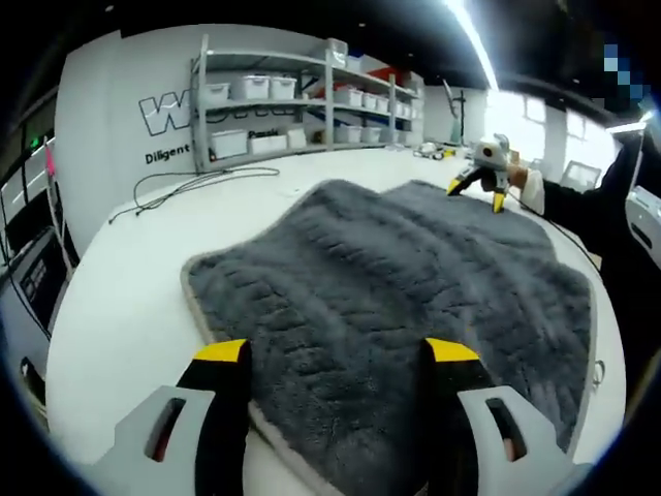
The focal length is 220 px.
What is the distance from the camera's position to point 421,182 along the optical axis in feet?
1.494

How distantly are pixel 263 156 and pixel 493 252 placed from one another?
2.374 m

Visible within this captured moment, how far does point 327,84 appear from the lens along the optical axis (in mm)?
2095

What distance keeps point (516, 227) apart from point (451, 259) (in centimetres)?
22.7

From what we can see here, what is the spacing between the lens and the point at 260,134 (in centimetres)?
242.3

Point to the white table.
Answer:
(124,300)

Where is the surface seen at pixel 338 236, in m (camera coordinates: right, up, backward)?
(0.004, 0.010, -0.207)

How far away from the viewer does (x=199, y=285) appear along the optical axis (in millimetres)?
161

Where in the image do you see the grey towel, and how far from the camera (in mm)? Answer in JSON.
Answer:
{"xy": [413, 300], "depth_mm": 141}

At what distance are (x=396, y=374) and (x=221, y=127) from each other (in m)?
2.758

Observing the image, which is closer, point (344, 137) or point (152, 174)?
point (152, 174)

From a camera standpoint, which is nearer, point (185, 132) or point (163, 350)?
point (163, 350)

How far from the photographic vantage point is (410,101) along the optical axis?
396.1 cm

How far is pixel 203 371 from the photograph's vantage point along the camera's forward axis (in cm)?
7.1

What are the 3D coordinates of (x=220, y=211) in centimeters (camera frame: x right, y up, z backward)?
(-20.2, 6.3, -34.9)

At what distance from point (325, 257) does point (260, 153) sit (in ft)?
7.629

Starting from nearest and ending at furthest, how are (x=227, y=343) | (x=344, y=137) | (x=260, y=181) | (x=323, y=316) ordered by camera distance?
(x=227, y=343) < (x=323, y=316) < (x=260, y=181) < (x=344, y=137)

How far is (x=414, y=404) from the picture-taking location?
0.277ft

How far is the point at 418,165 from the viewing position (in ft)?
2.572
